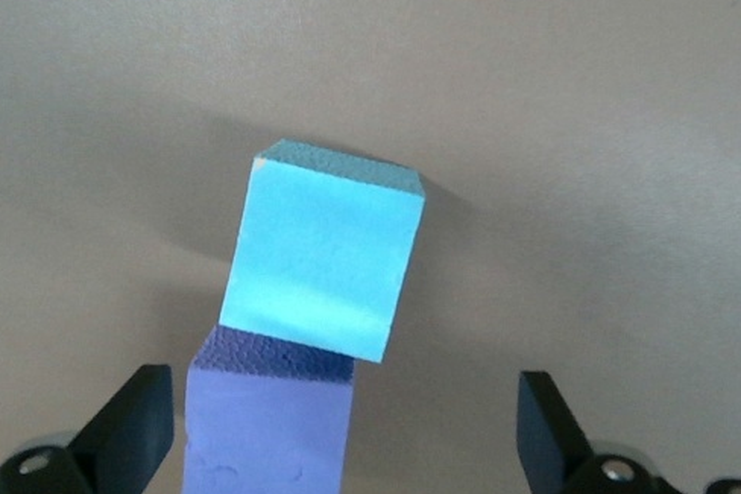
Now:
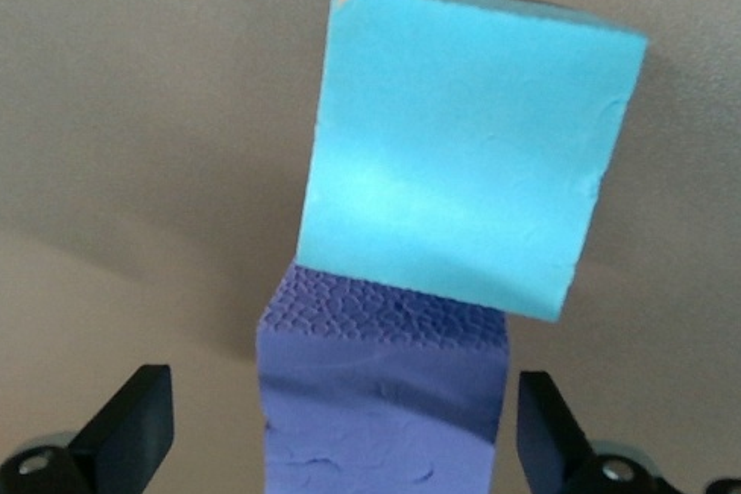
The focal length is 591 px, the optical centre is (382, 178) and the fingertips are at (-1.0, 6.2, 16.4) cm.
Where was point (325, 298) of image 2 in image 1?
[236, 351]
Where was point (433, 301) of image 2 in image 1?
[306, 352]
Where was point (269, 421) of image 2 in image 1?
[190, 437]
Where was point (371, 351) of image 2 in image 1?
[265, 384]
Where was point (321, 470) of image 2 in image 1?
[224, 475]
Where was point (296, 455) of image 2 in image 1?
[207, 463]
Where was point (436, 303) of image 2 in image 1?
[308, 353]
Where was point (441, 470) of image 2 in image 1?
[307, 472]
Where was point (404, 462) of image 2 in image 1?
[283, 467]
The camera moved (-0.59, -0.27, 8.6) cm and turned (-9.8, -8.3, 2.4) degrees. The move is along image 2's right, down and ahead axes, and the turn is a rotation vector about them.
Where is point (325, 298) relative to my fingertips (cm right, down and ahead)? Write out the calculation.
In image 1: (236, 351)
Lens distortion: small
Corrected for the turn = (236, 351) rotated by (9.8, 8.3, -2.4) degrees = (333, 246)
Disparity in y = 246 - 298 = -52 px
Pixels from centre = 246 - 178 = 68 px
Depth = (focal length * move down - pixels from centre * move ahead) / disparity = (591 * (-0.27) - 68 * 8.6) / (-52) = (-159.57 - 584.8) / (-52) = -744.37 / (-52) = 14.3 cm
Right of the camera = (x - centre x) * depth / focal length = (325 - 382) * 14.3 / 591 = -1.4 cm
Down from the camera = (y - centre y) * depth / focal length = (298 - 178) * 14.3 / 591 = 2.9 cm
From the fingertips = (right, down, depth) - fingertips = (-1.4, 2.9, 14.3) - (-1.0, 6.2, 16.4) = (-0.4, -3.3, -2.1) cm
Between the fingers? no
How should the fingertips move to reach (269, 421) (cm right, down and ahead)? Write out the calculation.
In image 1: (190, 437)
Lens distortion: small
Corrected for the turn = (190, 437) rotated by (9.8, 8.3, -2.4) degrees = (297, 323)
Disparity in y = 323 - 421 = -98 px
Pixels from centre = 323 - 178 = 145 px
Depth = (focal length * move down - pixels from centre * move ahead) / disparity = (591 * (-0.27) - 145 * 8.6) / (-98) = (-159.57 - 1247) / (-98) = -1406.57 / (-98) = 14.4 cm
Right of the camera = (x - centre x) * depth / focal length = (269 - 382) * 14.4 / 591 = -2.8 cm
Down from the camera = (y - centre y) * depth / focal length = (421 - 178) * 14.4 / 591 = 5.9 cm
From the fingertips = (right, down, depth) - fingertips = (-2.8, 5.9, 14.4) - (-1.0, 6.2, 16.4) = (-1.8, -0.3, -2.0) cm
Between the fingers? yes
